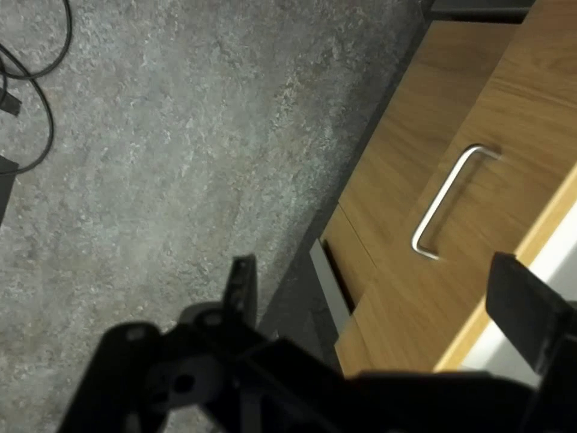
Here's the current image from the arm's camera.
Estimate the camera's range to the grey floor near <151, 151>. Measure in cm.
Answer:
approx. 111.3cm
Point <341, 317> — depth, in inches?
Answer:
approx. 33.0in
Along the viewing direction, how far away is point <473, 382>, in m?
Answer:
approx. 0.095m
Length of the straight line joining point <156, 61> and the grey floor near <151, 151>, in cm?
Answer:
approx. 21.7cm
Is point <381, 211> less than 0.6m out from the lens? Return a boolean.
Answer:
false
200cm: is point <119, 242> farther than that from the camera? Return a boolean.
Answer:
false
